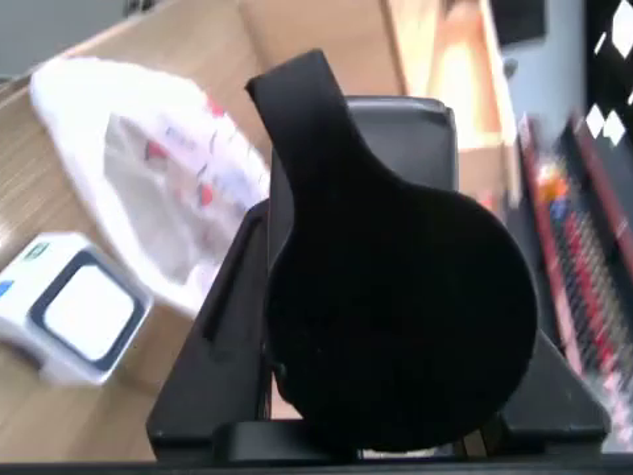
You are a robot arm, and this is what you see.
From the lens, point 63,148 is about 38 cm away.
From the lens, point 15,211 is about 34 cm away.
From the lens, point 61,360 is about 32 cm away.
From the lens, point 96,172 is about 40 cm away.
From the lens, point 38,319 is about 31 cm away.
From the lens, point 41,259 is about 33 cm away.
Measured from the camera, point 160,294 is 47 cm away.
